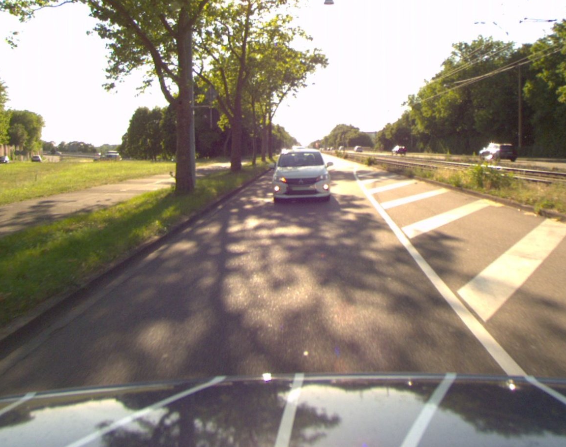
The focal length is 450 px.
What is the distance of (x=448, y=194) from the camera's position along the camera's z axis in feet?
46.2

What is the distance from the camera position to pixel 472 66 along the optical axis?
61200 mm

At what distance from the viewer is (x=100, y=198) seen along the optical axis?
54.6 ft

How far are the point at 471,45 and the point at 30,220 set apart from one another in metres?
69.2

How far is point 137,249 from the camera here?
23.4 feet

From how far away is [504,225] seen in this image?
346 inches

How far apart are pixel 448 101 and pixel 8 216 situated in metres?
66.5

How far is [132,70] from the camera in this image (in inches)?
894

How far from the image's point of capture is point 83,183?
907 inches

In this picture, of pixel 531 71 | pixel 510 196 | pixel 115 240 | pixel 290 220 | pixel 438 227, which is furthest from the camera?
pixel 531 71

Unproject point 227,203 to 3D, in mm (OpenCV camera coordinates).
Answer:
(-1650, -638, 13826)

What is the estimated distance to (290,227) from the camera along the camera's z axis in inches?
380

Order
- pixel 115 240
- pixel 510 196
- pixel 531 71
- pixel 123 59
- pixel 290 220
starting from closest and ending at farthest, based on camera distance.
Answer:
pixel 115 240 → pixel 290 220 → pixel 510 196 → pixel 123 59 → pixel 531 71

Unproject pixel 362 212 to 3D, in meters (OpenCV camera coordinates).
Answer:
(2.03, -0.30, 11.29)

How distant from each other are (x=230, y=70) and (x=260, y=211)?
14418 millimetres

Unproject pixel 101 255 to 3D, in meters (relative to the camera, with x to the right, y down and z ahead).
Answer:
(-2.55, 0.42, 6.59)

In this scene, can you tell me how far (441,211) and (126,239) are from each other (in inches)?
286

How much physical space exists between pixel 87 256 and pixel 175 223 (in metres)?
2.78

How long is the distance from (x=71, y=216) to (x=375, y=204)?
27.8ft

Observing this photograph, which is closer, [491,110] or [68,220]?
[68,220]

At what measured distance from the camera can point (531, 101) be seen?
47.4 meters

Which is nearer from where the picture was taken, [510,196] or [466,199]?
[510,196]

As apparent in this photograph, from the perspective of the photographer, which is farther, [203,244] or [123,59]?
[123,59]
